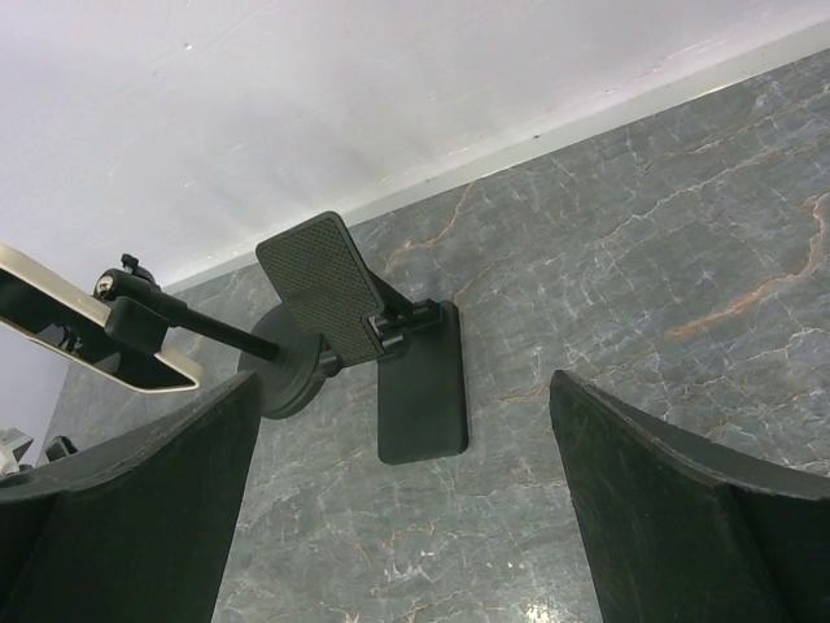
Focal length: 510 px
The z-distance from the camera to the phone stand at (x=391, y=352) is 30.8 centimetres.
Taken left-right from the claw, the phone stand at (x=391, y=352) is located 1.0 centimetres to the left.
